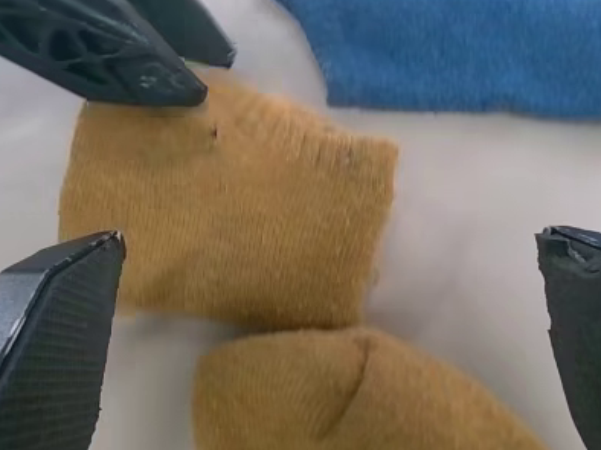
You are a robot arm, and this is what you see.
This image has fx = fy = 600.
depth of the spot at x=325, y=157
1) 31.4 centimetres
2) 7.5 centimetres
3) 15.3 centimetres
3)
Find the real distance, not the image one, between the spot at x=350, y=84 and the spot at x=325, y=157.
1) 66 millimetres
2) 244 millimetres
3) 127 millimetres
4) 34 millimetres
1)
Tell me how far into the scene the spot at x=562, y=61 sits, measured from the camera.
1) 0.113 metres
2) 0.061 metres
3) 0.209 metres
3)
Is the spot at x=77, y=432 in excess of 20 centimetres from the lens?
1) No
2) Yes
1)
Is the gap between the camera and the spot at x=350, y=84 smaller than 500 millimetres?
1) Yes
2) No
1)
